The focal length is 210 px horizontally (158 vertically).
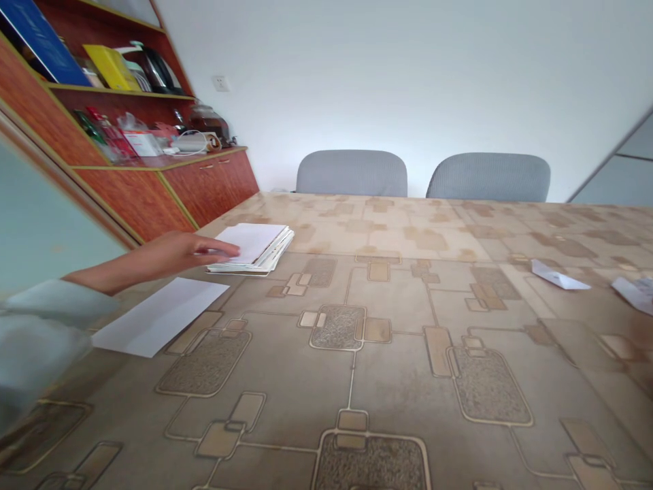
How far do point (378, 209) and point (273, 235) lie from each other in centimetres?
33.5

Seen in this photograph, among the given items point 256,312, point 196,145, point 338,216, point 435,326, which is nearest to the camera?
point 435,326

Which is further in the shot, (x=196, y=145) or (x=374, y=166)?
(x=196, y=145)

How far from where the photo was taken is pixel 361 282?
1.166 feet

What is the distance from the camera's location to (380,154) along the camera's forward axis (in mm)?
717

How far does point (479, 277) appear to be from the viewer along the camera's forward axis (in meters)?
0.341

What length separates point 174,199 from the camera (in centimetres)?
120.0

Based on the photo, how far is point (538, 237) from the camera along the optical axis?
0.428 meters

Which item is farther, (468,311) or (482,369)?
(468,311)

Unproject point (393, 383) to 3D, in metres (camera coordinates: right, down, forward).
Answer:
(0.071, 0.193, 0.220)

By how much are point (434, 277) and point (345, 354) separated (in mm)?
212

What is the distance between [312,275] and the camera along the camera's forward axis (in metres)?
0.380

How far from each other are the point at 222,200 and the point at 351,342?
4.892 ft

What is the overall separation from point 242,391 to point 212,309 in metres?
0.144

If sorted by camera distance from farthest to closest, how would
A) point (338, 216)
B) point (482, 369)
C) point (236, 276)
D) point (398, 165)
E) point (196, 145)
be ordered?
1. point (196, 145)
2. point (398, 165)
3. point (338, 216)
4. point (236, 276)
5. point (482, 369)

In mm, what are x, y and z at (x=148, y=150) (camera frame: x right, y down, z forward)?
(-923, -668, 1282)

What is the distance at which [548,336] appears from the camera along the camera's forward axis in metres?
0.238

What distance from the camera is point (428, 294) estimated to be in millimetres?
317

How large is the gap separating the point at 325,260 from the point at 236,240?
0.561 feet

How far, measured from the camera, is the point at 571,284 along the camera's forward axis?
292 mm

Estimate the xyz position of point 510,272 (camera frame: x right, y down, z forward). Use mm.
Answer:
(332, 67, 343)

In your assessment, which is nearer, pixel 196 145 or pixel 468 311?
pixel 468 311

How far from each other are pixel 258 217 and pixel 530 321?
623 millimetres
